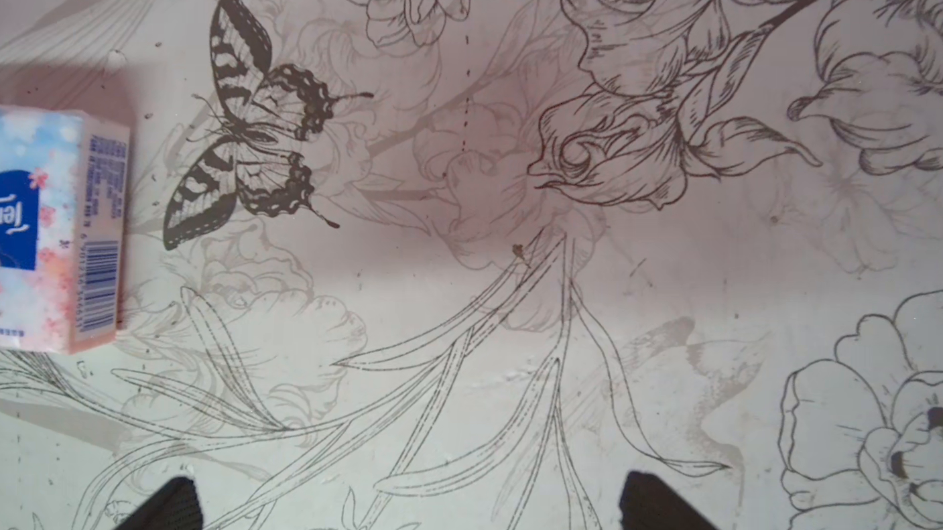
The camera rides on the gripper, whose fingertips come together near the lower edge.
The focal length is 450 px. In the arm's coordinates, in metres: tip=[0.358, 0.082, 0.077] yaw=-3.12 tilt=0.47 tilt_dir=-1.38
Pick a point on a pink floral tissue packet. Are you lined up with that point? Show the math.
Pink floral tissue packet: pixel (30, 168)
Going straight down, the gripper lands at: (430, 396)
Offset right in the image ~ -0.126 m
Offset up in the image ~ 0.074 m
Image right, in the arm's axes = (cos(yaw), sin(yaw)) = (cos(-3.12), sin(-3.12)) = (-1.000, -0.022)
Image up, in the arm's axes = (-sin(yaw), cos(yaw)) = (0.022, -1.000)
Move = offset right * image right + offset up * image up = -0.126 * (-1.000, -0.022) + 0.074 * (0.022, -1.000) = (0.128, -0.071) m
New position = tip + move = (0.358, 0.082) + (0.128, -0.071) = (0.486, 0.011) m
Length of the move = sqrt(0.128**2 + (-0.071)**2) = 0.146 m
Lined up (within 0.02 m)? 0.146 >= 0.02, so no
